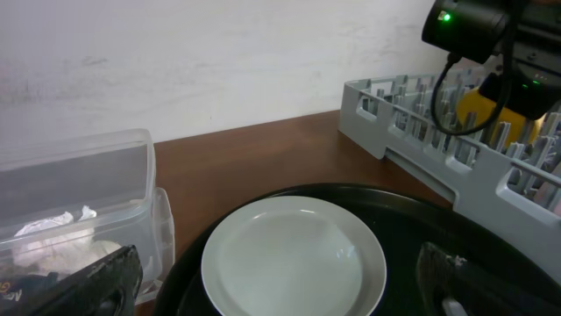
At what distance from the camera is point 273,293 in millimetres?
278

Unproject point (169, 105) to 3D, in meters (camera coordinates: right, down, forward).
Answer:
(-0.227, -0.108, 0.577)

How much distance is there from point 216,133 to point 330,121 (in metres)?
0.267

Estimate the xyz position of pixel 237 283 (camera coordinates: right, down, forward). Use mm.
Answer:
(-44, 126, 287)

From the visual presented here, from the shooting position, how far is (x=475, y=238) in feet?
1.061

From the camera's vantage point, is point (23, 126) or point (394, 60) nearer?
point (23, 126)

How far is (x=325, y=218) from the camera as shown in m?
0.358

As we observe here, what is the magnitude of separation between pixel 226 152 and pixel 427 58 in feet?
2.077

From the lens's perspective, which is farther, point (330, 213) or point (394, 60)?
point (394, 60)

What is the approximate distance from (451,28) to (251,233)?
0.291m

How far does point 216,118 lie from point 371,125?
32.6cm

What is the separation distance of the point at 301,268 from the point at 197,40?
460mm

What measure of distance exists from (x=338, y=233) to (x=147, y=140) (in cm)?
26.2

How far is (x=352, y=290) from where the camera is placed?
0.277 metres

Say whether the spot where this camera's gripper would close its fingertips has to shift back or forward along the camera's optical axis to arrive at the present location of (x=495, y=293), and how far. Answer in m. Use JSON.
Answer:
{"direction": "back", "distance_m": 0.033}

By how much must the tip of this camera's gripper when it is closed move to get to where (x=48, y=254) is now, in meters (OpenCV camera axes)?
(-0.179, 0.040, 0.122)

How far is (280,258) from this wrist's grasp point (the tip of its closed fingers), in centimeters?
23.2

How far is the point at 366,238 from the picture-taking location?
1.046ft

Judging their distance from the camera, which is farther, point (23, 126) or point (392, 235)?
point (23, 126)

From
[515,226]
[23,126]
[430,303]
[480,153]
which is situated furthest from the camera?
[23,126]

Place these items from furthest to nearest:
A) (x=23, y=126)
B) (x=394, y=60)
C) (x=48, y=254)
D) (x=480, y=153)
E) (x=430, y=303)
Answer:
1. (x=394, y=60)
2. (x=23, y=126)
3. (x=480, y=153)
4. (x=48, y=254)
5. (x=430, y=303)

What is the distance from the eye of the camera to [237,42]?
578 millimetres

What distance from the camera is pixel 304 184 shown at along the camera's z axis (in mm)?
409

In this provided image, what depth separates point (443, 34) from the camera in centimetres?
24.8

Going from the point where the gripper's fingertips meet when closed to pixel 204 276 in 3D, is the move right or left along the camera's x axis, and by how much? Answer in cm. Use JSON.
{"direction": "left", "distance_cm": 7.2}

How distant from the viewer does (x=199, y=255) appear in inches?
12.13

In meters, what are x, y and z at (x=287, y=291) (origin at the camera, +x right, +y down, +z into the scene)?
(0.007, 0.130, 0.279)
